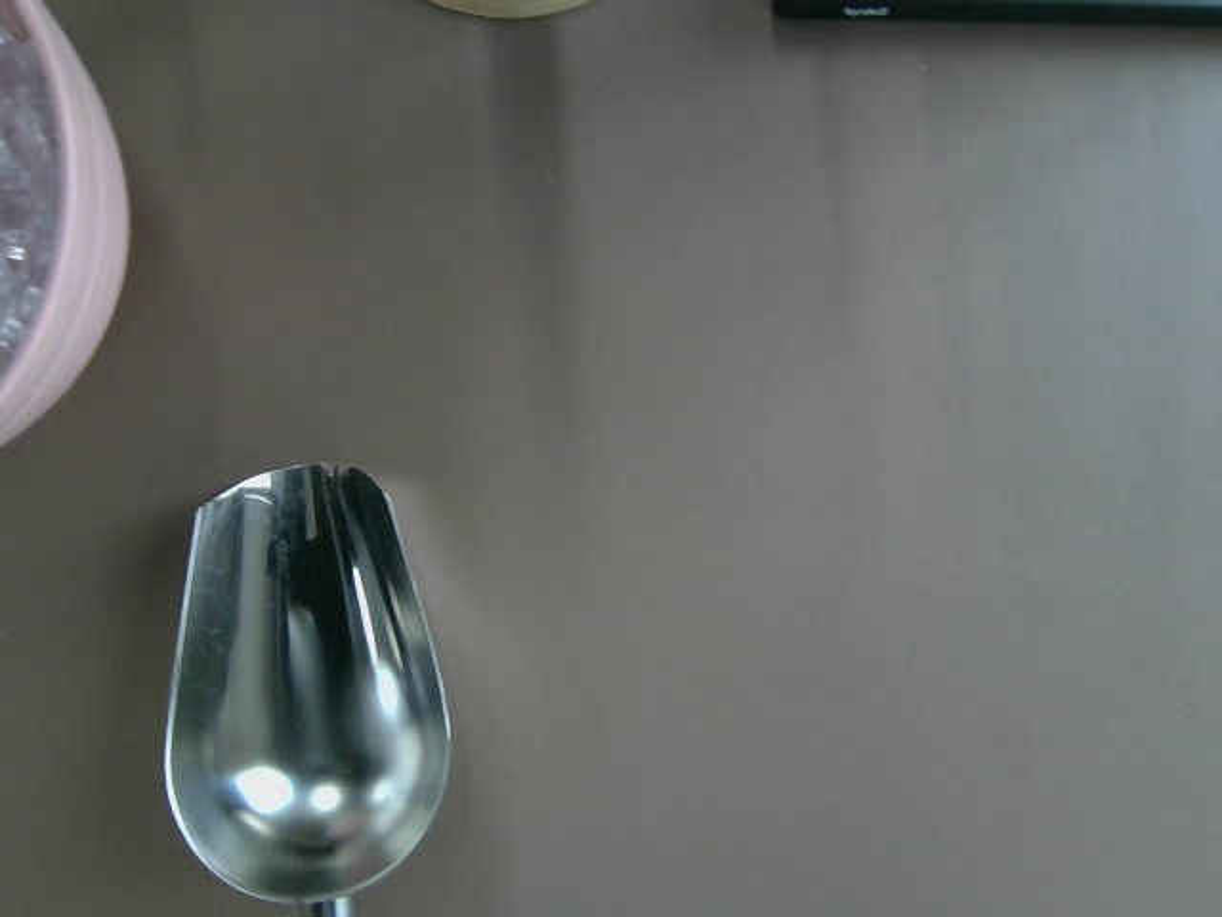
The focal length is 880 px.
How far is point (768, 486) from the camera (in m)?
0.343
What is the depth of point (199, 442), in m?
0.338
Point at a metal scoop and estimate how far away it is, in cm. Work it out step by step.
Position in the image: (308, 736)
Opposite edges: (172, 676), (444, 701)
Size in pixels = √((444 - 172)² + (701 - 676)²) = 273 px
Real size ≈ 9.6 cm
Depth = focal length · real size / size in pixels = 880 · 9.6 / 273 = 30.9 cm
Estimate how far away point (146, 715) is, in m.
0.340
